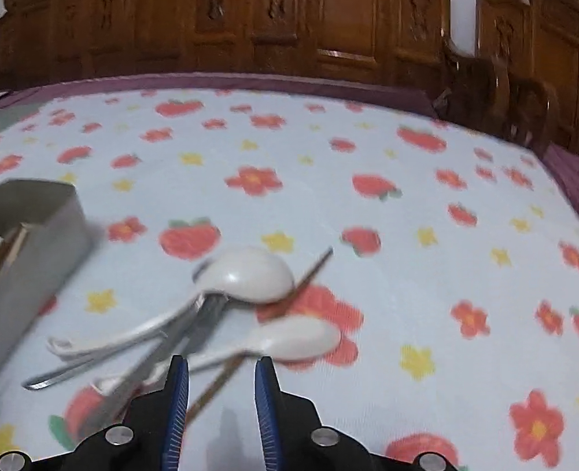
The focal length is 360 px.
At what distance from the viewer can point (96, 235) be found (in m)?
0.28

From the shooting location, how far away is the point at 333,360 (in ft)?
0.68

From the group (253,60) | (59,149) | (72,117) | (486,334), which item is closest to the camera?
(486,334)

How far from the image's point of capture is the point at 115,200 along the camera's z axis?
0.33 meters

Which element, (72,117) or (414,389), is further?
(72,117)

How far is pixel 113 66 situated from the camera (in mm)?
1243

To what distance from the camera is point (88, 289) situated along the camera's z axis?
23.4 cm

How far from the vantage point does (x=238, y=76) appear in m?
1.13

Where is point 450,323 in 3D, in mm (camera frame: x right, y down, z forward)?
(119, 59, 236)

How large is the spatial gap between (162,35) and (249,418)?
140.1cm

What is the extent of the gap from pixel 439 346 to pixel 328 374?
0.08 m

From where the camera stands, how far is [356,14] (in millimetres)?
1039

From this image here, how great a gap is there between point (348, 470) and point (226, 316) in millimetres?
172

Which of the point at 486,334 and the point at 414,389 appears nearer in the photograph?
the point at 414,389

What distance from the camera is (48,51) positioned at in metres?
1.24

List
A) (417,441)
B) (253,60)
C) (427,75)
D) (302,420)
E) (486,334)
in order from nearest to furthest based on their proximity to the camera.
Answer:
(302,420) → (417,441) → (486,334) → (427,75) → (253,60)

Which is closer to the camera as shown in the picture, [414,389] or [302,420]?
[302,420]

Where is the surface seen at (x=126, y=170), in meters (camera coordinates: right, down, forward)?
(-0.183, -0.080, 0.375)

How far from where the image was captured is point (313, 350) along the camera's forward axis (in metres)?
0.20

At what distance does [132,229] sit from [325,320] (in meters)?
0.18

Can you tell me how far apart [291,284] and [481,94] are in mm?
719

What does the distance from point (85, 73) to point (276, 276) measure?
1537 millimetres

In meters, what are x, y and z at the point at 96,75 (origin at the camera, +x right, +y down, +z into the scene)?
(-0.785, -0.723, 1.266)
